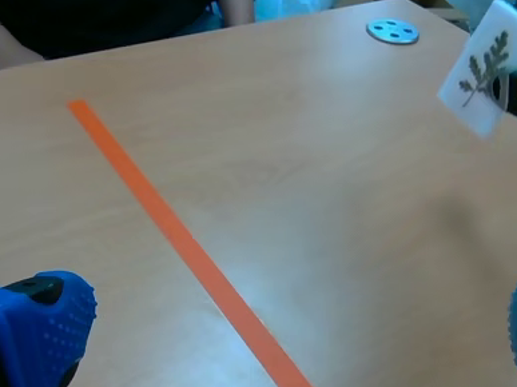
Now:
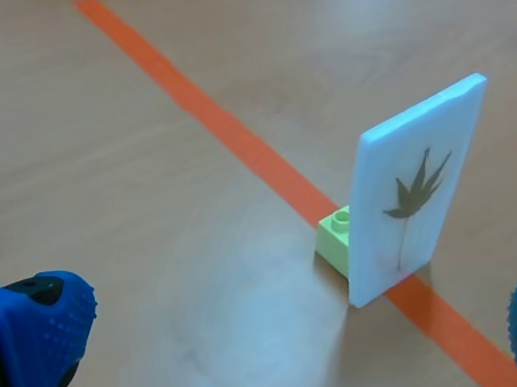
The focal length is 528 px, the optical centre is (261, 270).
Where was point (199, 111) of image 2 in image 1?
[144, 196]
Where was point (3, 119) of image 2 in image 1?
[11, 189]
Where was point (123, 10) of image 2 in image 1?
[104, 113]
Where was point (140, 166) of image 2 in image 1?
[99, 231]
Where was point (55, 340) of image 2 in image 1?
on the gripper
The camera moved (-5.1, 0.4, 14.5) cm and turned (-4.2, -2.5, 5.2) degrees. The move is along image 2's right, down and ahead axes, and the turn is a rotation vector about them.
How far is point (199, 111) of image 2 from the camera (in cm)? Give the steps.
Same point in image 1: (144, 196)
Lens distortion: small
Without the rotation = (144, 196) rotated by (4.2, 2.5, -5.2) degrees = (159, 167)
Shift in y = 167 - 111 = 56 px
Pixels from centre = 167 - 270 = -103 px
Depth = (focal length * move down - pixels from centre * move ahead) / shift = (528 * 0.4 - (-103) * 14.5) / 56 = (211.2 - (-1493.5)) / 56 = 1704.7 / 56 = 30.4 cm
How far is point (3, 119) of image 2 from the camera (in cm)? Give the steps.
Same point in image 1: (11, 189)
Lens distortion: small
Without the rotation = (11, 189) rotated by (4.2, 2.5, -5.2) degrees = (28, 173)
Shift in y = 173 - 119 = 54 px
Pixels from centre = 173 - 270 = -97 px
Depth = (focal length * move down - pixels from centre * move ahead) / shift = (528 * 0.4 - (-97) * 14.5) / 54 = (211.2 - (-1406.5)) / 54 = 1617.7 / 54 = 30.0 cm
